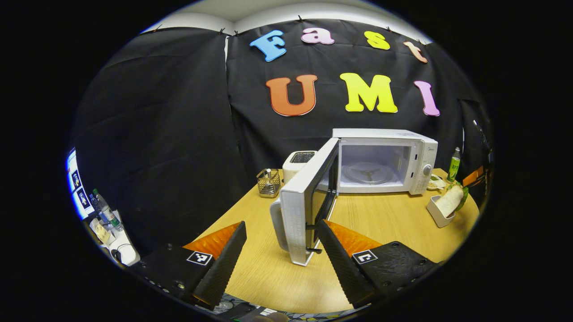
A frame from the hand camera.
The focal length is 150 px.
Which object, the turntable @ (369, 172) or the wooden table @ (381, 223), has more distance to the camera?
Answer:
the turntable
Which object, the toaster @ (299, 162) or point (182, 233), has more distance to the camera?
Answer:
point (182, 233)
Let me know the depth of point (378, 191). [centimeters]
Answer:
44.0 cm
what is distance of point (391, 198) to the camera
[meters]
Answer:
0.401 m
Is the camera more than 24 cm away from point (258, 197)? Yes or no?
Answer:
yes
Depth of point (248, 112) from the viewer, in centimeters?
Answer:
79.7 cm
